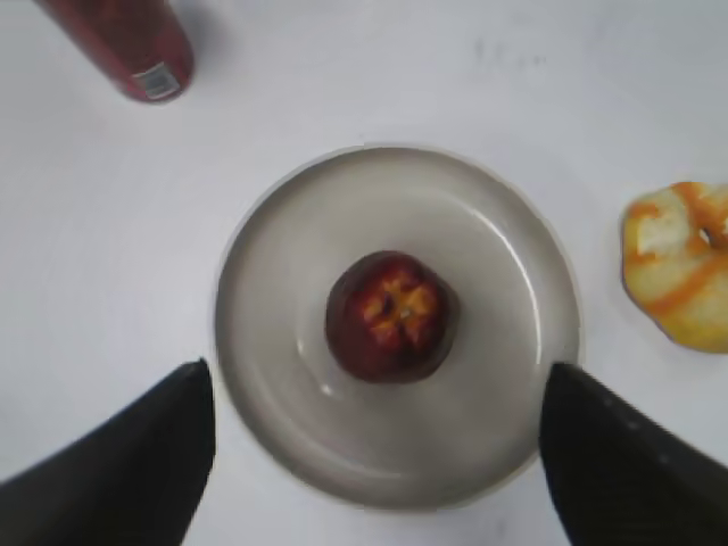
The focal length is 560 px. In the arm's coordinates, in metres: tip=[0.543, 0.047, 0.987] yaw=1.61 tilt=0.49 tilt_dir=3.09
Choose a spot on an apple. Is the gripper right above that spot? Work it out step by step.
Apple: at (391, 316)
Going straight down, the gripper lands at: (354, 355)
Gap right in the image ≈ 0.018 m
Gap up in the image ≈ 0.018 m
Image right, in the arm's axes = (cos(yaw), sin(yaw)) = (cos(1.61), sin(1.61)) = (-0.039, 0.999)
Image up, in the arm's axes = (-sin(yaw), cos(yaw)) = (-0.999, -0.039)
Move = gap right × image right + gap up × image up = 0.018 × (-0.039, 0.999) + 0.018 × (-0.999, -0.039) = (-0.019, 0.017) m
Goal = tip + move = (0.543, 0.047) + (-0.019, 0.017) = (0.524, 0.064) m
Length of the move = √((-0.019)² + 0.017²) = 0.025 m
Lined up (within 0.02 m)? 0.025 ≥ 0.02, so no
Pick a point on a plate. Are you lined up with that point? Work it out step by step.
Plate: at (501, 284)
Going straight down, the gripper lands at: (354, 355)
Gap right in the image ≈ 0.091 m
Gap up in the image ≈ 0.039 m
Image right, in the arm's axes = (cos(yaw), sin(yaw)) = (cos(1.61), sin(1.61)) = (-0.039, 0.999)
Image up, in the arm's axes = (-sin(yaw), cos(yaw)) = (-0.999, -0.039)
Move = gap right × image right + gap up × image up = 0.091 × (-0.039, 0.999) + 0.039 × (-0.999, -0.039) = (-0.043, 0.089) m
Goal = tip + move = (0.543, 0.047) + (-0.043, 0.089) = (0.500, 0.136) m
Length of the move = √((-0.043)² + 0.089²) = 0.099 m
Lined up (within 0.02 m)? 0.099 ≥ 0.02, so no
